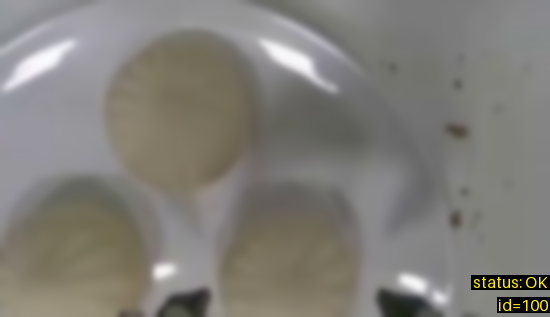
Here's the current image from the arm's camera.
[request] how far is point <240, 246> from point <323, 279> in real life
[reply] 5.4 cm
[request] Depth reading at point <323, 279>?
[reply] About 26.1 cm.
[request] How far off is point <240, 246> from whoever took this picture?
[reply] Somewhere near 26.1 cm.
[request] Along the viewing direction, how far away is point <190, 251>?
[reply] I'd say 26.3 cm.
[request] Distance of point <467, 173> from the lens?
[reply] Roughly 28.4 cm.
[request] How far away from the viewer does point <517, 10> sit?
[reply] That's 29.6 cm.
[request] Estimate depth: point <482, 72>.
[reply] About 29.0 cm.
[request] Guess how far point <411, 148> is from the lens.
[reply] The camera is 25.8 cm from point <411, 148>.
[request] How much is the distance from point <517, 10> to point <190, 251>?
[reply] roughly 25.8 cm
